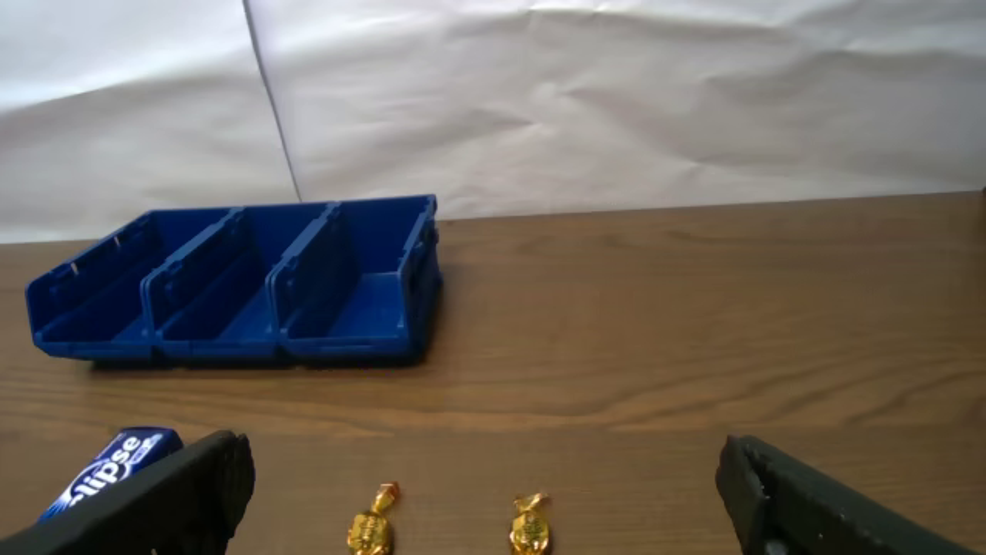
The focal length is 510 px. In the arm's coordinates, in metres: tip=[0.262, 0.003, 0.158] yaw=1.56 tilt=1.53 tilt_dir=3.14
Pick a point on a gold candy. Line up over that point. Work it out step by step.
Gold candy: at (372, 532)
Going straight down, the gripper lands: below the image
Offset right in the image ≈ -0.080 m
Offset up in the image ≈ 0.088 m
Image right, in the arm's axes = (cos(yaw), sin(yaw)) = (cos(1.56), sin(1.56)) = (0.011, 1.000)
Image up, in the arm's axes = (-sin(yaw), cos(yaw)) = (-1.000, 0.011)
Move = offset right * image right + offset up * image up = -0.080 * (0.011, 1.000) + 0.088 * (-1.000, 0.011) = (-0.089, -0.079) m
Target = tip + move = (0.262, 0.003) + (-0.089, -0.079) = (0.173, -0.076) m
Length of the move = sqrt((-0.089)^2 + (-0.079)^2) = 0.119 m
Lined up already (within 0.02 m)? 0.119 >= 0.02, so no
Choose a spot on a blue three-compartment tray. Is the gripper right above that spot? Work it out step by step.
Blue three-compartment tray: at (302, 282)
Going straight down, the gripper lands: below the image
Offset right in the image ≈ -0.163 m
Offset up in the image ≈ 0.265 m
Image right, in the arm's axes = (cos(yaw), sin(yaw)) = (cos(1.56), sin(1.56)) = (0.011, 1.000)
Image up, in the arm's axes = (-sin(yaw), cos(yaw)) = (-1.000, 0.011)
Move = offset right * image right + offset up * image up = -0.163 * (0.011, 1.000) + 0.265 * (-1.000, 0.011) = (-0.267, -0.160) m
Target = tip + move = (0.262, 0.003) + (-0.267, -0.160) = (-0.005, -0.157) m
Length of the move = sqrt((-0.267)^2 + (-0.160)^2) = 0.311 m
Lined up (within 0.02 m)? 0.311 >= 0.02, so no
